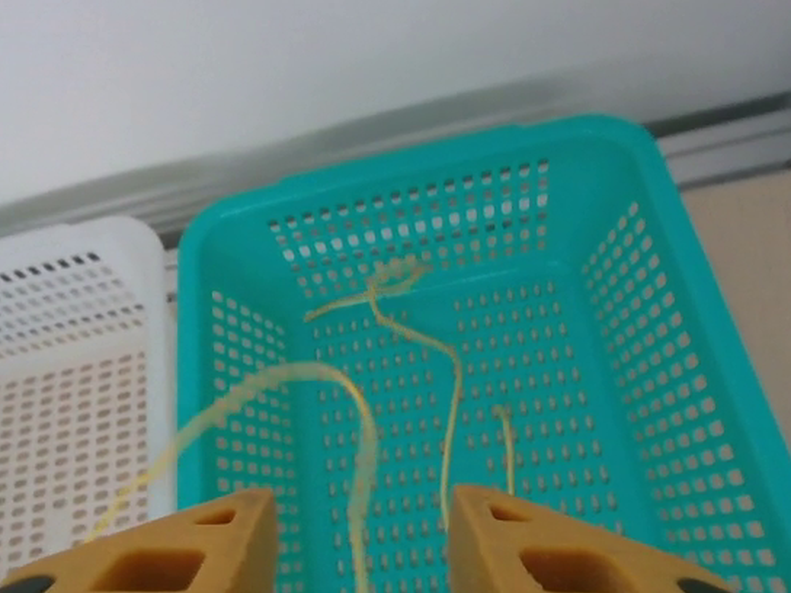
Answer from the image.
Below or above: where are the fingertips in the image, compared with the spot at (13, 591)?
The fingertips appear above the spot at (13, 591) in the image.

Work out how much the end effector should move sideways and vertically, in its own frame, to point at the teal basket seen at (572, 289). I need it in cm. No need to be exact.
It's 13 centimeters to the right and 9 centimeters down.

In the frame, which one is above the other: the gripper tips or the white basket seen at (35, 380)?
The white basket seen at (35, 380) appears above the gripper tips in the frame.

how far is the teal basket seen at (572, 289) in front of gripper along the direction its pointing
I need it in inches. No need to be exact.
11 inches in the pointing direction.

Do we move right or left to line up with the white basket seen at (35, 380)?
Left!

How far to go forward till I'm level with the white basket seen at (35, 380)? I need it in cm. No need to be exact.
29 centimeters or so.

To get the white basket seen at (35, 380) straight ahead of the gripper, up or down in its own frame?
The gripper should go down.

